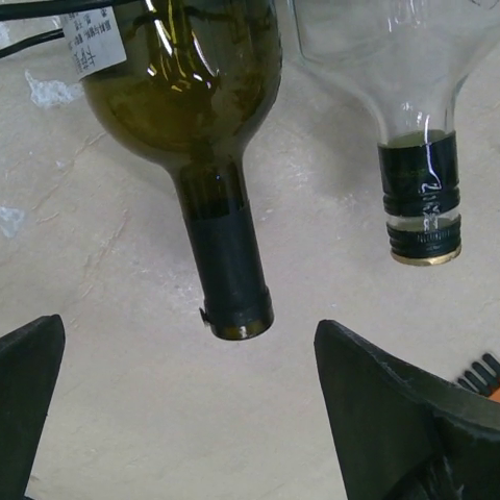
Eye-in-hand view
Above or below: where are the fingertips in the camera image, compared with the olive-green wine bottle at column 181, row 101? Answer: Below.
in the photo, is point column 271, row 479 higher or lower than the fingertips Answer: Lower.
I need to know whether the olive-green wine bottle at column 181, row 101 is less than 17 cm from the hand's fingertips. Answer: Yes.
